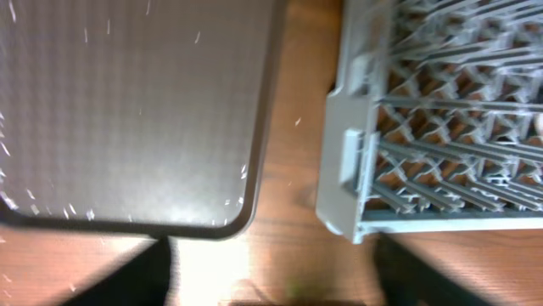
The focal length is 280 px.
What two moves in the plane at right angles to the fingers would put the TCP in line with the dark brown serving tray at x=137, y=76?
145mm left, 21mm up
What advance is still needed to bring the fingertips level with the dark brown serving tray?
about 232mm
